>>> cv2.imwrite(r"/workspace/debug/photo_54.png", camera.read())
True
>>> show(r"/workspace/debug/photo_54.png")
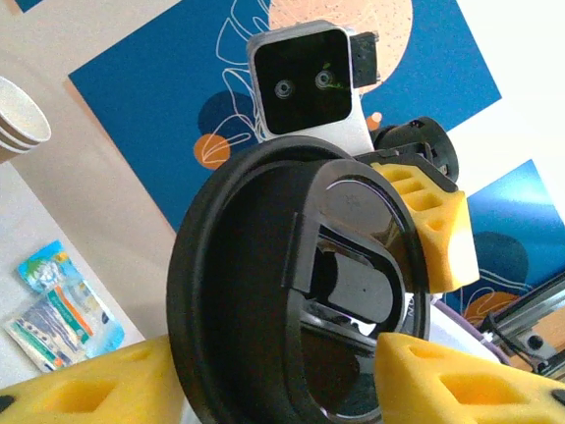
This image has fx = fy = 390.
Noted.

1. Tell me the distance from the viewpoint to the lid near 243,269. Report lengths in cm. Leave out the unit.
8.0
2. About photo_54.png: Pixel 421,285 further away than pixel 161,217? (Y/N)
N
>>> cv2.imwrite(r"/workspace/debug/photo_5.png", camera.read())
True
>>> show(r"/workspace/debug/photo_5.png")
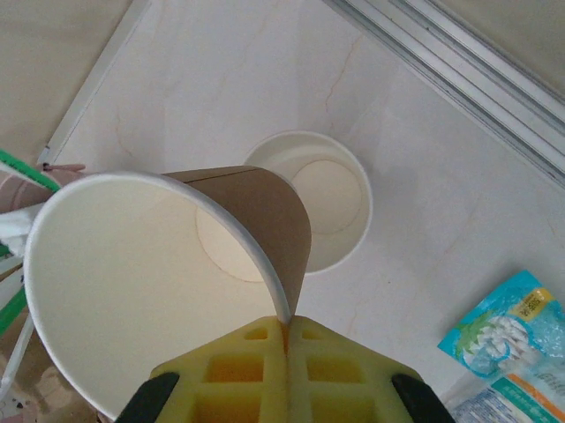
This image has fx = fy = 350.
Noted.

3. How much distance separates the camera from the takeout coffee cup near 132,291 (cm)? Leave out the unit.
14.0
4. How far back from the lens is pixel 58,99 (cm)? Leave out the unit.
40.9
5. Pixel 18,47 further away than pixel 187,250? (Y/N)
Y
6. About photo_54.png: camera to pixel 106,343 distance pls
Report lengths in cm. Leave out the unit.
53.3
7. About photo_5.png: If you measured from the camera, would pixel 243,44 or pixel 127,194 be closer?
pixel 127,194
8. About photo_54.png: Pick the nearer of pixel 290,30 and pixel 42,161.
pixel 290,30
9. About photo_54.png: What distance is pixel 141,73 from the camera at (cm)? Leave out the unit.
62.8
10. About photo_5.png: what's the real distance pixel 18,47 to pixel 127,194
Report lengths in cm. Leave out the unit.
33.8
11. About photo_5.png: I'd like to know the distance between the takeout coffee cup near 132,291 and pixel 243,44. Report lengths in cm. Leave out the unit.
27.4
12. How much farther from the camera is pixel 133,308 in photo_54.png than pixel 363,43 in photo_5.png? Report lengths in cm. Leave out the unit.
39.9
